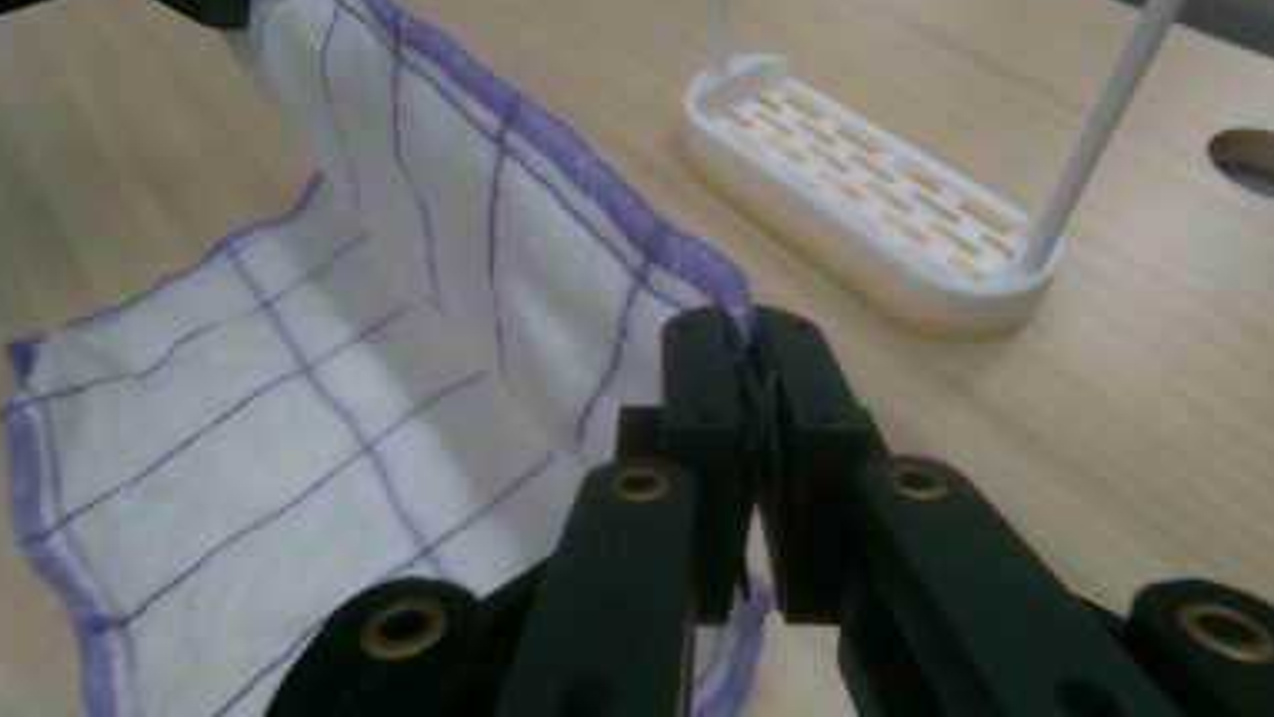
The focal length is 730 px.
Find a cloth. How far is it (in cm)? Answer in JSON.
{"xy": [321, 425], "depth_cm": 24.2}
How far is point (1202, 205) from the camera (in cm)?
29.4
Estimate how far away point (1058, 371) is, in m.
0.245
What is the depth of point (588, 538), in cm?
6.2
